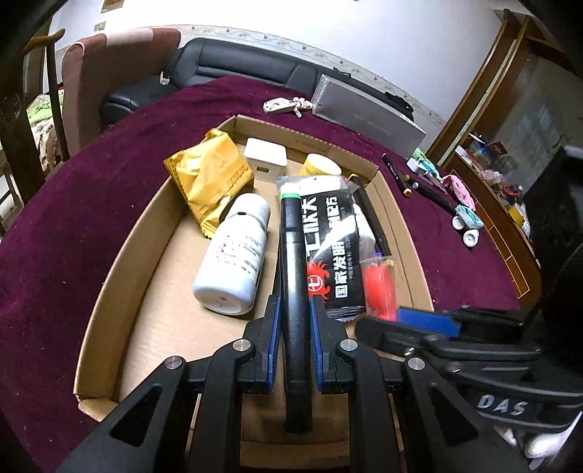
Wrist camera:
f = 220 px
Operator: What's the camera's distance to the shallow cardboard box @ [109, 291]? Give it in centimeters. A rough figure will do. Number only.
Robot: 8
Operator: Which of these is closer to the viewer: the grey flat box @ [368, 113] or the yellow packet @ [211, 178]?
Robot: yellow packet
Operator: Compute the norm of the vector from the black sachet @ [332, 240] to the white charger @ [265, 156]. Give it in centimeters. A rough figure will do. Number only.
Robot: 12
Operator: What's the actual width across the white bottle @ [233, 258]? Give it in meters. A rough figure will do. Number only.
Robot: 0.03
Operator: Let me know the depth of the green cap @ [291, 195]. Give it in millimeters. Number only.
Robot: 152
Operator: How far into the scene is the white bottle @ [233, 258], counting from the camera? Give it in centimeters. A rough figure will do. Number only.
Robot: 11
